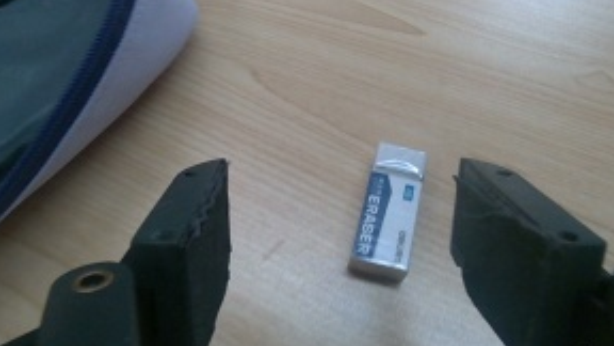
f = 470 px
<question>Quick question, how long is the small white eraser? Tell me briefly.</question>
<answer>The span of the small white eraser along its longest direction is 0.045m.</answer>
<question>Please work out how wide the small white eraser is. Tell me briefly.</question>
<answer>The breadth of the small white eraser is about 0.017m.</answer>
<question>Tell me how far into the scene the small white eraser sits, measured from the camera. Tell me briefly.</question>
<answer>The small white eraser sits 0.147m from the camera.</answer>
